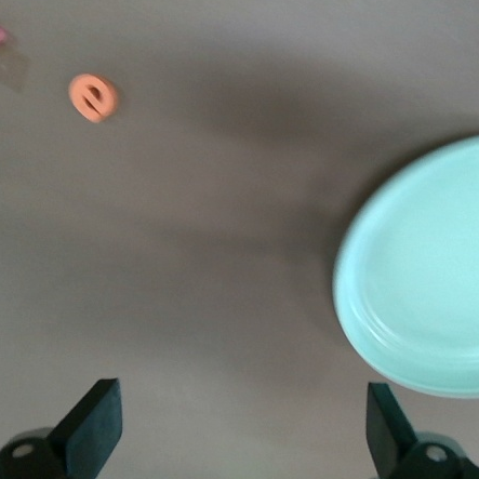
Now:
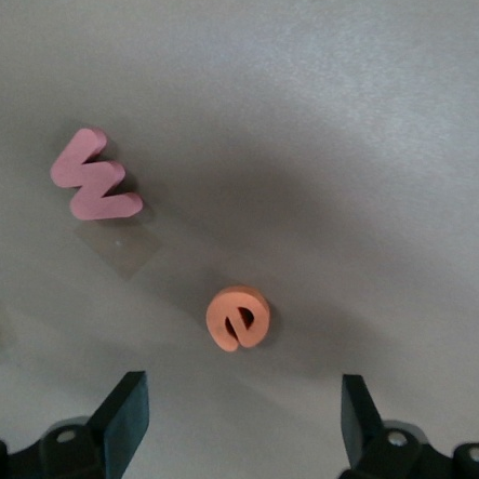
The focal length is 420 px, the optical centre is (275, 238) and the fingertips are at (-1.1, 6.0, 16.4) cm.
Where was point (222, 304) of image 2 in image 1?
[76, 85]
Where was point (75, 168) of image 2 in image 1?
out of view
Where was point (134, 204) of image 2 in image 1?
out of view
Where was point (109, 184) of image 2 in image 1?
out of view
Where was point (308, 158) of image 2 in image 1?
out of view
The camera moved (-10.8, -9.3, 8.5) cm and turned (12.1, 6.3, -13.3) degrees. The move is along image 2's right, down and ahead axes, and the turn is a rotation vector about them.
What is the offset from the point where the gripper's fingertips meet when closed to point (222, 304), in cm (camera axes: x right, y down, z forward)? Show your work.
Same point in image 1: (76, 85)
Lens distortion: small
Without the rotation = (76, 85) rotated by (-12.1, -6.3, 13.3) degrees = (63, 128)
Parallax in y = 128 - 304 = -176 px
Pixels from centre = 128 - 238 = -110 px
Depth = (focal length * move down - pixels from centre * move ahead) / parallax = (420 * (-9.3) - (-110) * 8.5) / (-176) = (-3906 - (-935)) / (-176) = -2971 / (-176) = 16.9 cm
Right of the camera = (x - centre x) * depth / focal length = (222 - 275) * 16.9 / 420 = -2.1 cm
Down from the camera = (y - centre y) * depth / focal length = (304 - 238) * 16.9 / 420 = 2.7 cm
From the fingertips = (right, down, depth) - fingertips = (-2.1, 2.7, 16.9) - (-1.1, 6.0, 16.4) = (-1.0, -3.3, 0.5) cm
Between the fingers? no
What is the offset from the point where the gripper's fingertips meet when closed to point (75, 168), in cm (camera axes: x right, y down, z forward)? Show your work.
Same point in image 1: out of view, so can't triangulate
Depth by eye ~ 15.8 cm
Right of the camera = (x - centre x) * depth / focal length = (75 - 275) * 15.8 / 420 = -7.5 cm
Down from the camera = (y - centre y) * depth / focal length = (168 - 238) * 15.8 / 420 = -2.6 cm
From the fingertips = (right, down, depth) - fingertips = (-7.5, -2.6, 15.8) - (-1.1, 6.0, 16.4) = (-6.4, -8.6, -0.6) cm
Between the fingers? no
